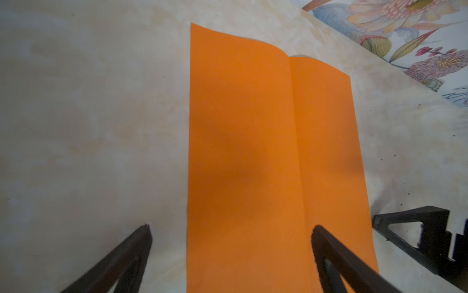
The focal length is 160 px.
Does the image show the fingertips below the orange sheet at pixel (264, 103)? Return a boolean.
true
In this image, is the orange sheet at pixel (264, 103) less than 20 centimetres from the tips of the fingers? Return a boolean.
true
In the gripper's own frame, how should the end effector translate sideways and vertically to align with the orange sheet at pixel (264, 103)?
2.9 centimetres to the right / 5.1 centimetres up
